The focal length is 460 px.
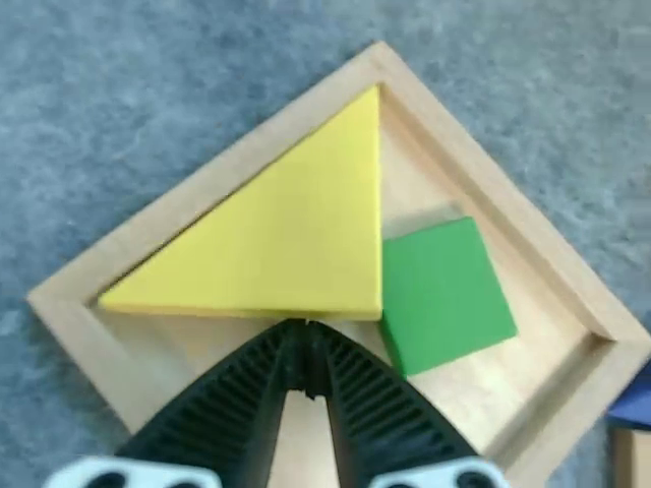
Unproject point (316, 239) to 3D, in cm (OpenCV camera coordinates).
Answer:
(-0.5, -0.1, 11.4)

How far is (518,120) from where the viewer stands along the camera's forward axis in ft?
0.493

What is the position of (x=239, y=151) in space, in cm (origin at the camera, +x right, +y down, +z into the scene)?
(-2.6, -2.5, 12.4)

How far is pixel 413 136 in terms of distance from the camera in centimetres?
14.0

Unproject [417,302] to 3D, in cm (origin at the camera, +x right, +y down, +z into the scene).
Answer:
(2.1, 1.5, 12.0)

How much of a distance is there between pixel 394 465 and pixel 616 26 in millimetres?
172

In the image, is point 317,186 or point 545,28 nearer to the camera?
point 317,186

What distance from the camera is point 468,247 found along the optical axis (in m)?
0.126

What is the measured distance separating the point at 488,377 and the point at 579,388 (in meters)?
0.024

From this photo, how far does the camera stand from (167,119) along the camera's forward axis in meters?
0.131

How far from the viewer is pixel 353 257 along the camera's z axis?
112 mm

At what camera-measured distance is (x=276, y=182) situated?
12.0 centimetres

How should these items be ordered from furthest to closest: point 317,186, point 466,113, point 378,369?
point 466,113, point 317,186, point 378,369

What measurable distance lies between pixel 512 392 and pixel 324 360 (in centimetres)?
6.1

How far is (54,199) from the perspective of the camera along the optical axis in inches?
4.78

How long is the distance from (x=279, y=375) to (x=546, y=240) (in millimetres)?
86

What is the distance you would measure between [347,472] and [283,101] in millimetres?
102

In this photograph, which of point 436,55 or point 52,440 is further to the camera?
point 436,55

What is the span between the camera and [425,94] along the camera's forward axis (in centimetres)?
13.7

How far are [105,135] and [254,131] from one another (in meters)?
0.041

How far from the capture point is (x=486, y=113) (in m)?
0.149

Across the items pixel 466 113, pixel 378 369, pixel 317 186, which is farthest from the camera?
pixel 466 113

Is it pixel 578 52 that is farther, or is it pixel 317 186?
pixel 578 52
